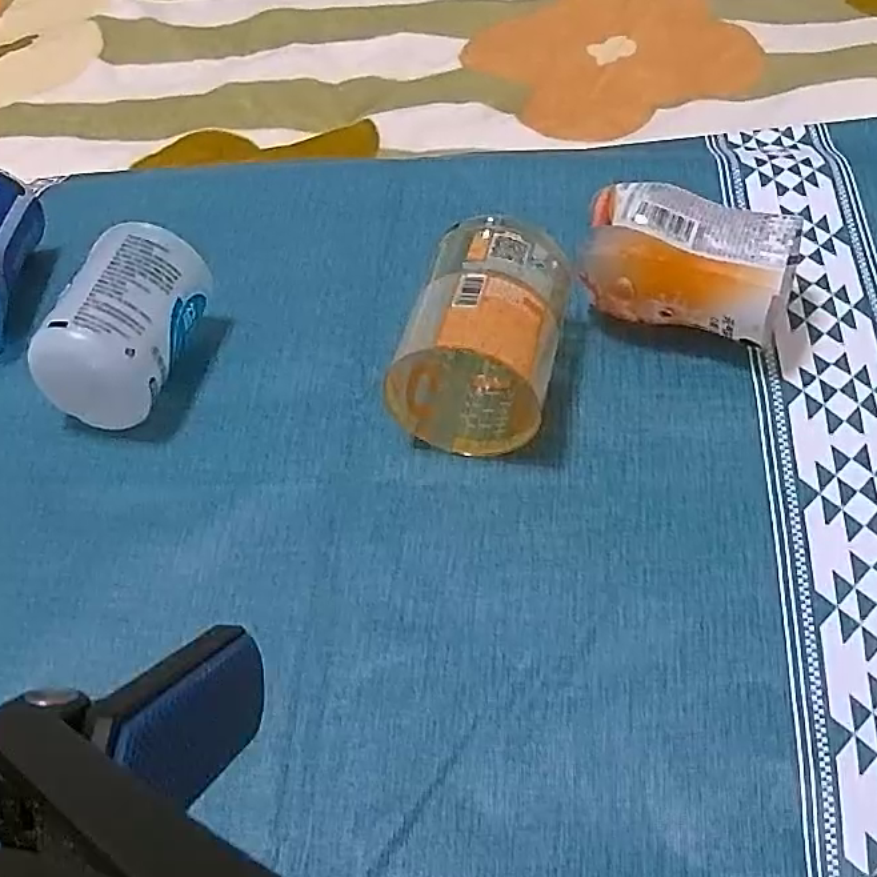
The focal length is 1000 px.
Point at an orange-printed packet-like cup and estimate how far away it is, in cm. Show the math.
Location: (680, 257)
Endpoints: (587, 240), (788, 280)
Span in pixels = √((788 − 587)² + (280 − 240)²) = 205 px
Actual span ≈ 8.3 cm
Depth = focal length × actual span ÷ span in pixels = 1000 × 8.3 ÷ 205 = 40.5 cm
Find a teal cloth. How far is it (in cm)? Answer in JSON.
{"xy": [561, 673], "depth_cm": 33.1}
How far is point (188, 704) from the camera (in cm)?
10.4
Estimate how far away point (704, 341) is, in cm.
42.5
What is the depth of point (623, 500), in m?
0.375
